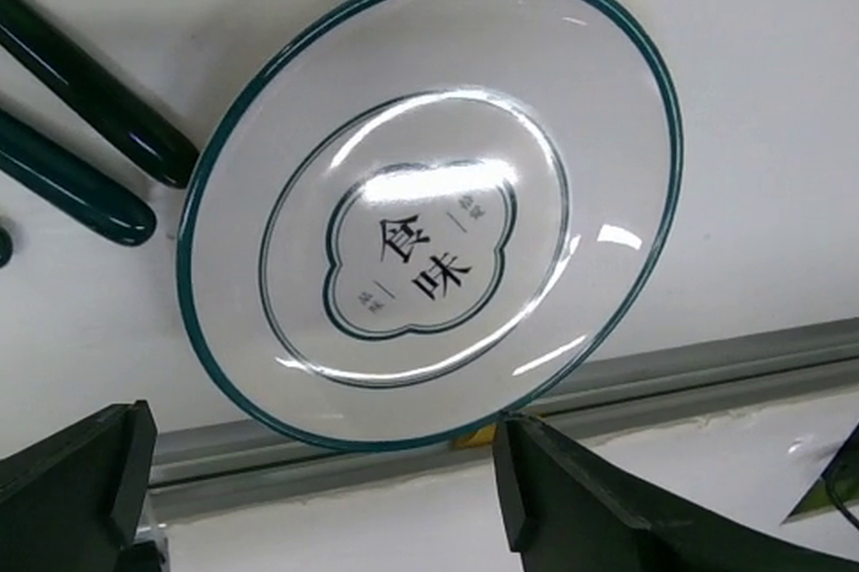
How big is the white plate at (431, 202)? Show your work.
Physical size: about 17.5 cm
Edges: (227, 394), (633, 20)
Apparent size = sqrt((633 - 227)^2 + (394 - 20)^2) = 552 px
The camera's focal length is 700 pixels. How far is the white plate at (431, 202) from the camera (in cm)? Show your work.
Distance from the camera = focal length * physical size / apparent size = 700 * 17.5 / 552 = 22.2 cm
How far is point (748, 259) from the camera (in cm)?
31.2
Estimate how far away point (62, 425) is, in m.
0.253
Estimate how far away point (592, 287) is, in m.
0.281
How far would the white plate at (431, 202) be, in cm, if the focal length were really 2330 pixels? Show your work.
Distance from the camera = focal length * physical size / apparent size = 2330 * 17.5 / 552 = 73.9 cm
